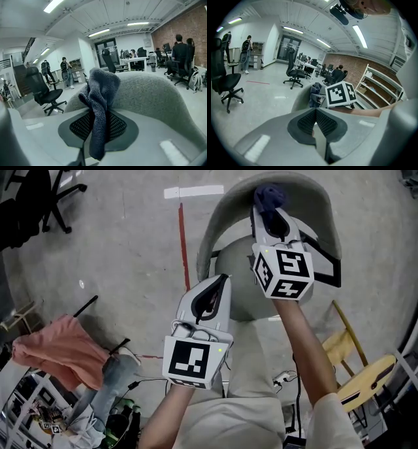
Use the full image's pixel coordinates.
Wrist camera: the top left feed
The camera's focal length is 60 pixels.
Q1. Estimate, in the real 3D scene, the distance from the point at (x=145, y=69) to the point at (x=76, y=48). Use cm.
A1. 313.4 cm

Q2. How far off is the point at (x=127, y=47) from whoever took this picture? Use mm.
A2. 3855 mm

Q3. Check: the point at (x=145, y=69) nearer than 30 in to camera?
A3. No

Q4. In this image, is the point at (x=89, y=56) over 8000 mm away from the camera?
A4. No

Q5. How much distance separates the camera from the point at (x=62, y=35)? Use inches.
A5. 90.2 in

